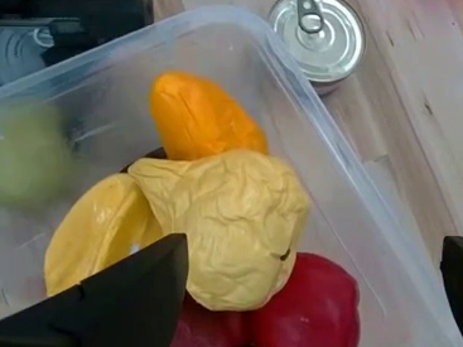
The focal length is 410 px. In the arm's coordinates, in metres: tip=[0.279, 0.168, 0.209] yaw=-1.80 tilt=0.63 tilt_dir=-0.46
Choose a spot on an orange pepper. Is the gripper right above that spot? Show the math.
Orange pepper: pixel (203, 115)
Where the gripper would land: (275, 264)
Error right in the picture ≈ -0.034 m
Error up in the picture ≈ 0.069 m
Picture right, in the arm's axes = (cos(yaw), sin(yaw)) = (cos(-1.80), sin(-1.80)) = (-0.227, -0.974)
Picture up, in the arm's axes = (-sin(yaw), cos(yaw)) = (0.974, -0.227)
Move = error right × picture right + error up × picture up = -0.034 × (-0.227, -0.974) + 0.069 × (0.974, -0.227) = (0.075, 0.017) m
New position = tip + move = (0.279, 0.168) + (0.075, 0.017) = (0.354, 0.185) m
Distance to move = √(0.075² + 0.017²) = 0.077 m
Lined up (within 0.02 m)? 0.077 ≥ 0.02, so no
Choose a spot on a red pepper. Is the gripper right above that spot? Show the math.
Red pepper: pixel (308, 313)
Where the gripper would land: (275, 264)
Error right in the picture ≈ 0.021 m
Error up in the picture ≈ -0.022 m
Picture right, in the arm's axes = (cos(yaw), sin(yaw)) = (cos(-1.80), sin(-1.80)) = (-0.227, -0.974)
Picture up, in the arm's axes = (-sin(yaw), cos(yaw)) = (0.974, -0.227)
Move = error right × picture right + error up × picture up = 0.021 × (-0.227, -0.974) + (-0.022) × (0.974, -0.227) = (-0.026, -0.015) m
New position = tip + move = (0.279, 0.168) + (-0.026, -0.015) = (0.253, 0.153) m
Distance to move = √((-0.026)² + (-0.015)²) = 0.030 m
Lined up (within 0.02 m)? 0.030 ≥ 0.02, so no
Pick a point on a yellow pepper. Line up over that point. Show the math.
Yellow pepper: pixel (232, 231)
Where the gripper would land: (275, 264)
Error right in the picture ≈ -0.018 m
Error up in the picture ≈ 0.012 m
Picture right, in the arm's axes = (cos(yaw), sin(yaw)) = (cos(-1.80), sin(-1.80)) = (-0.227, -0.974)
Picture up, in the arm's axes = (-sin(yaw), cos(yaw)) = (0.974, -0.227)
Move = error right × picture right + error up × picture up = -0.018 × (-0.227, -0.974) + 0.012 × (0.974, -0.227) = (0.016, 0.015) m
New position = tip + move = (0.279, 0.168) + (0.016, 0.015) = (0.295, 0.183) m
Distance to move = √(0.016² + 0.015²) = 0.022 m
Lined up before moving (within 0.02 m)? 0.022 ≥ 0.02, so no
